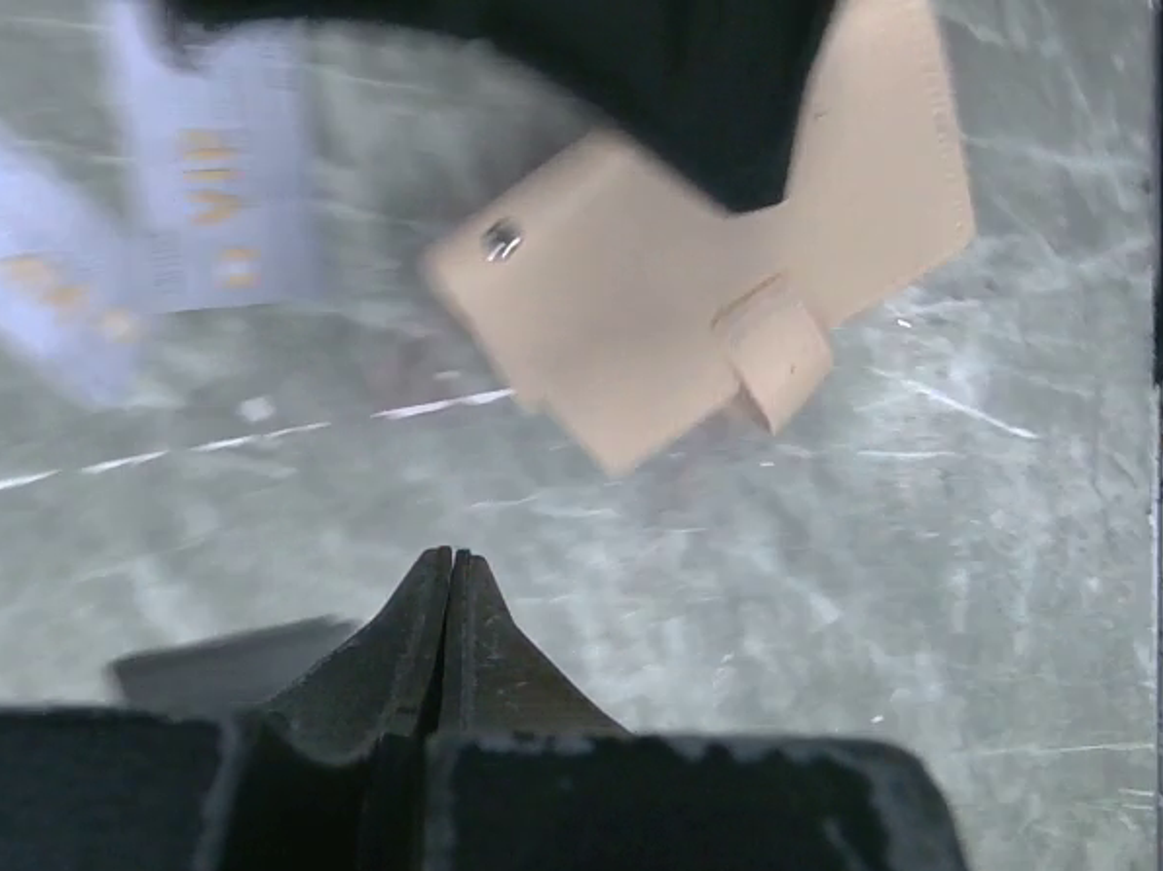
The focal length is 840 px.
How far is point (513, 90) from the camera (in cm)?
22.8
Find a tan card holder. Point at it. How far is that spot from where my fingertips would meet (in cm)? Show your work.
Where the fingertips would meet: pixel (458, 571), depth: about 14.9 cm
Tan card holder: pixel (647, 302), depth: about 18.0 cm
Ahead = object depth - fingertip depth = 18.0 - 14.9 = 3.1 cm
Right of the fingertips: about 3.9 cm
Down from the fingertips: about -5.4 cm
Straight-line distance = sqrt(ahead^2 + right^2 + down^2) = sqrt(3.1^2 + 3.9^2 + (-5.4)^2) = 7.3 cm
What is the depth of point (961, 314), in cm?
23.1
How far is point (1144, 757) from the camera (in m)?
0.260
